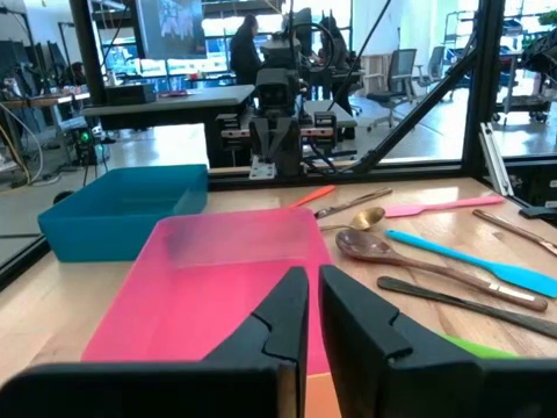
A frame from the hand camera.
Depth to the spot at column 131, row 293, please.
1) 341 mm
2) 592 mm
1)

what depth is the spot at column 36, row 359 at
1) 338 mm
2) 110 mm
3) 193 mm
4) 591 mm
1)

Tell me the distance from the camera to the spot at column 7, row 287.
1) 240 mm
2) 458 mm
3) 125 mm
2)

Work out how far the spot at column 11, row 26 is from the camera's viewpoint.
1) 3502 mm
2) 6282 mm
1)

